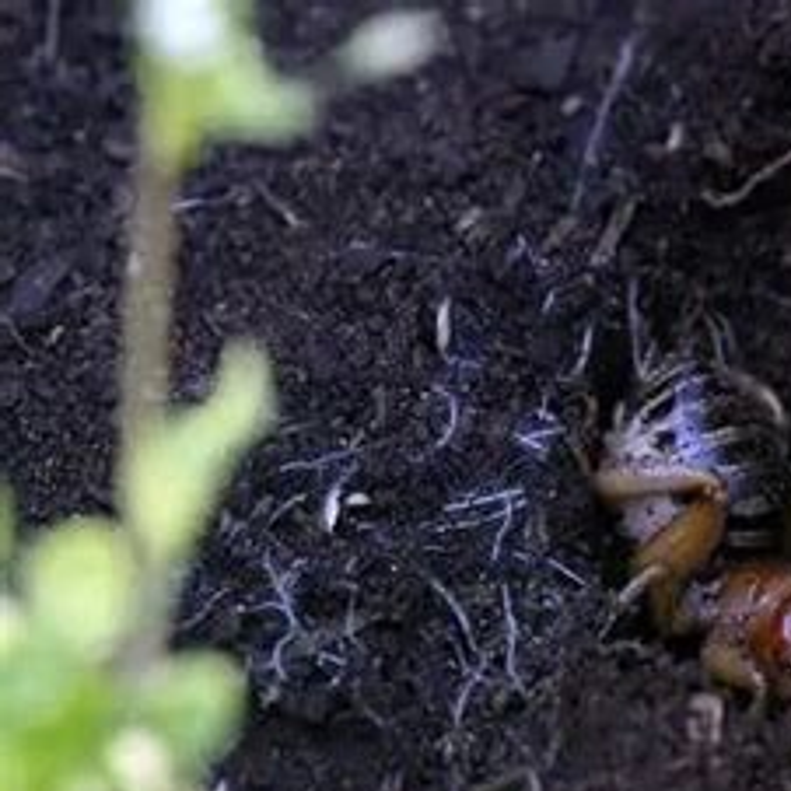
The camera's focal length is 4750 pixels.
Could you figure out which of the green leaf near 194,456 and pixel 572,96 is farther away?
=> Pixel 572,96
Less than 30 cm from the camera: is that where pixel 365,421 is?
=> No
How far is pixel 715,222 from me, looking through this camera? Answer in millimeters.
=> 589 mm
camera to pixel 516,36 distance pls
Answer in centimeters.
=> 60.8 cm
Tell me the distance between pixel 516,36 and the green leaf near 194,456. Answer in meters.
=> 0.203 m
